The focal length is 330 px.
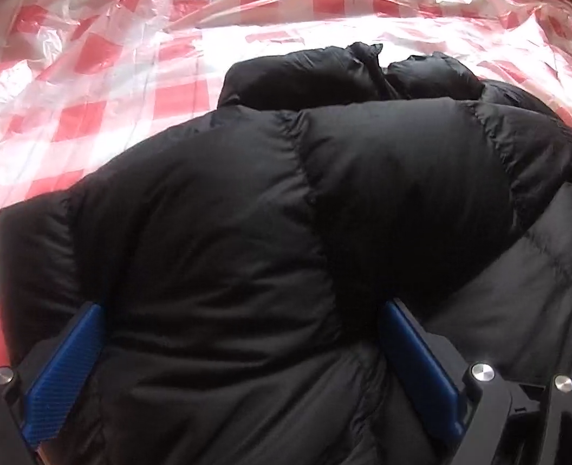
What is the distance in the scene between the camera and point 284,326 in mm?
98

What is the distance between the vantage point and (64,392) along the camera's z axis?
2.68 inches

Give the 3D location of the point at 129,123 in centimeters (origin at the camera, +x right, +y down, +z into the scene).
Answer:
(-14.1, -9.9, 26.8)

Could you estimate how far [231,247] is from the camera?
0.10m

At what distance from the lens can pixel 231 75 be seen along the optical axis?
0.22 meters

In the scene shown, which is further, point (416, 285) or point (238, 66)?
point (238, 66)

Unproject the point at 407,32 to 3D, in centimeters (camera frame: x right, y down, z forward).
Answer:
(18.1, -27.5, 38.8)

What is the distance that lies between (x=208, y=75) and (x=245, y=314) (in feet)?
0.96

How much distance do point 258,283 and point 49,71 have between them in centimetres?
39.1

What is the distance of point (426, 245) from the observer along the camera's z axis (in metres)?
0.11

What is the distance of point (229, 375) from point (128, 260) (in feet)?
0.16

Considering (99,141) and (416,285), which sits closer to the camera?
(416,285)

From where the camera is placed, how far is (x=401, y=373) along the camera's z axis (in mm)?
93

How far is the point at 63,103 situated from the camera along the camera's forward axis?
27.6cm

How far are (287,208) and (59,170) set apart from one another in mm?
223

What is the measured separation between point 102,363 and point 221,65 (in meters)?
0.32

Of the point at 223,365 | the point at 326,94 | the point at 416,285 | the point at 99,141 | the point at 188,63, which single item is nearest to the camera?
the point at 223,365

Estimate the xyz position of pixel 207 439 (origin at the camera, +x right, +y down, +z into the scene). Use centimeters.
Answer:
(-2.0, 5.9, 8.0)

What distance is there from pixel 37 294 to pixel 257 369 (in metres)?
0.08

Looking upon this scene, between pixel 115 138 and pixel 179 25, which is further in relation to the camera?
pixel 179 25

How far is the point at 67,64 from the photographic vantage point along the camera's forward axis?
0.30 metres

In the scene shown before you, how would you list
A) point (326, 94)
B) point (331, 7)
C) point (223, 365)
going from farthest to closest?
point (331, 7) > point (326, 94) > point (223, 365)

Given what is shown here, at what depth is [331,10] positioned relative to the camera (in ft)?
1.32
